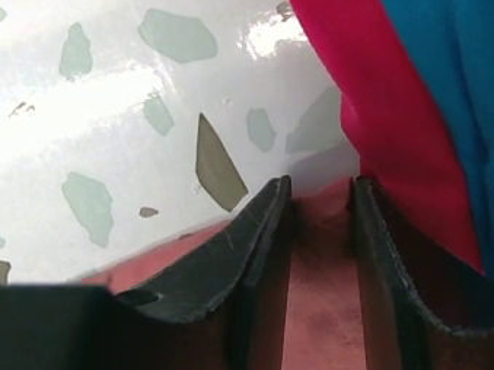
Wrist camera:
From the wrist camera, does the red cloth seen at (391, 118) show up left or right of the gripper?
right
